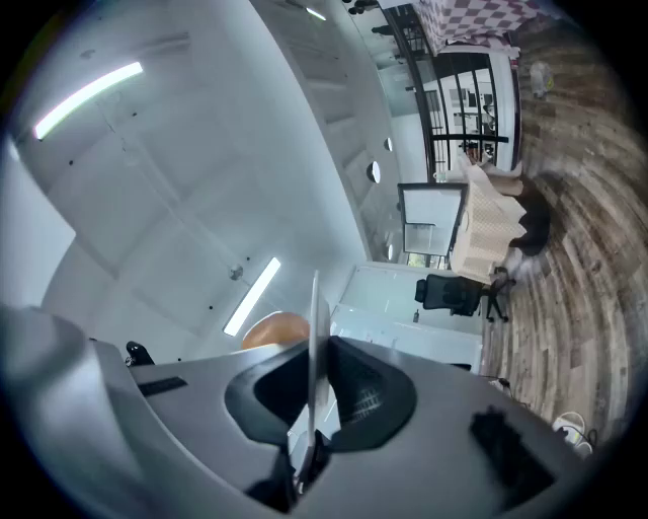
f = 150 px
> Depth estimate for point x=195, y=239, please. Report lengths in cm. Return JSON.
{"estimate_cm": 199.0}
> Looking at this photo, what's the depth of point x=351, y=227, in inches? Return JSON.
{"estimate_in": 109.3}
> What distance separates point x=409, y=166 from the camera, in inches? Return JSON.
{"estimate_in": 197.6}
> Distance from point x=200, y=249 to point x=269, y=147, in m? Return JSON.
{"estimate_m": 2.019}
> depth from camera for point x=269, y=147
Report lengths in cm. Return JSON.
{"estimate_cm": 211.5}
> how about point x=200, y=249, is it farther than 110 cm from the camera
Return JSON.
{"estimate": true}
